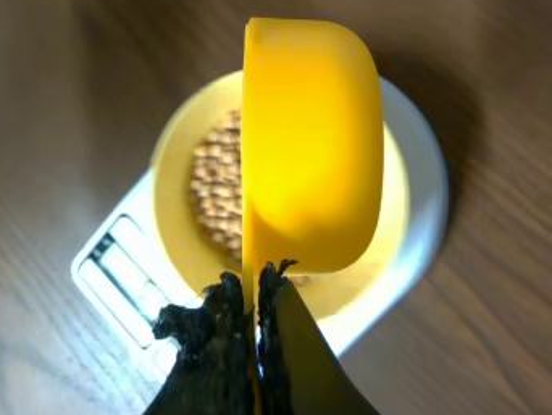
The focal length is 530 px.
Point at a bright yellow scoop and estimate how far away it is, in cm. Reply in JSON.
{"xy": [312, 100], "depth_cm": 11.3}
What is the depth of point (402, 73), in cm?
30.7
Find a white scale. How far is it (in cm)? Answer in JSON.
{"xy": [129, 280], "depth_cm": 32.4}
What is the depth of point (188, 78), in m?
0.342
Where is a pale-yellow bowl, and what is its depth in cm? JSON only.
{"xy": [200, 262], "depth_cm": 26.1}
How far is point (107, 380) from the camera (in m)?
0.342
